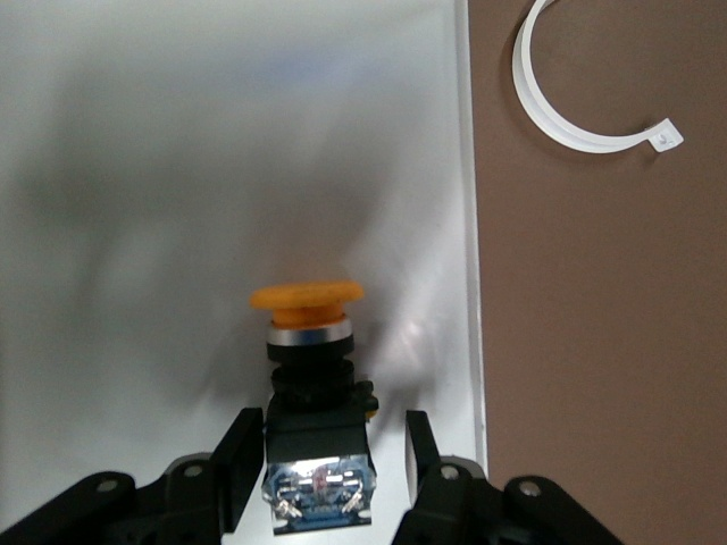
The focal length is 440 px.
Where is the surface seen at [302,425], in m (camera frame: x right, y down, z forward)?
(-0.021, 0.049, 0.142)

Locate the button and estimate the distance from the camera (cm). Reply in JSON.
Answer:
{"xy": [307, 342], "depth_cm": 14.7}

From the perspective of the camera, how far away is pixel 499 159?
0.388 metres

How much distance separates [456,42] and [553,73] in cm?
26.9

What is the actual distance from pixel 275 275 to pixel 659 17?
1.461ft

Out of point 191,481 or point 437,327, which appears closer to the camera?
point 191,481

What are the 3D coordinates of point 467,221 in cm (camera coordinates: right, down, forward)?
(4.0, -2.1, 17.5)

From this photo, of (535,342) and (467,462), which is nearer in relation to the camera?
(467,462)

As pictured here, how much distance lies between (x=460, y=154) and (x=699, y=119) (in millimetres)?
362

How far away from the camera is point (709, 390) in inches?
15.72

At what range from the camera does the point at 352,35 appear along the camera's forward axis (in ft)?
0.565

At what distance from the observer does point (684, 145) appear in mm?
399

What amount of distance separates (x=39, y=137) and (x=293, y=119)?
3.74 inches

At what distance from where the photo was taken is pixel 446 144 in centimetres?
17.4

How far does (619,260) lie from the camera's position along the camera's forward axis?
0.395 m

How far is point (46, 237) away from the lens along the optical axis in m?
0.164

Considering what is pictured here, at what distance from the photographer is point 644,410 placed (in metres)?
0.396

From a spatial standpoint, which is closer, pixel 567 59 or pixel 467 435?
pixel 467 435
